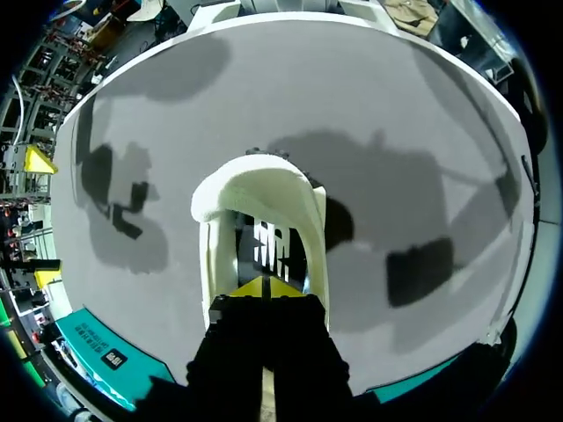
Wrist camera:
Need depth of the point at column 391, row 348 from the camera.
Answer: approx. 17.7cm
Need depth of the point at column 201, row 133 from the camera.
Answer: approx. 19.1cm
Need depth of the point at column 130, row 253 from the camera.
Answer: approx. 21.6cm
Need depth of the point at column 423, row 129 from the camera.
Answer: approx. 15.8cm
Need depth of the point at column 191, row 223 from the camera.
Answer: approx. 19.8cm
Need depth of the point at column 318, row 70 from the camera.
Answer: approx. 17.1cm
